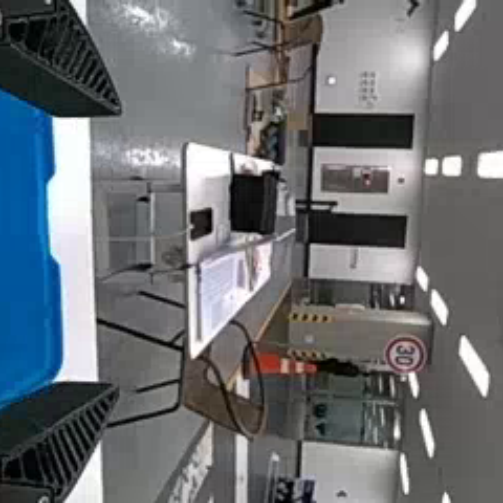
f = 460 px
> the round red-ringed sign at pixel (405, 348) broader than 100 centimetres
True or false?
false
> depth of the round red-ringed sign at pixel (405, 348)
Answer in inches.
196.1 inches
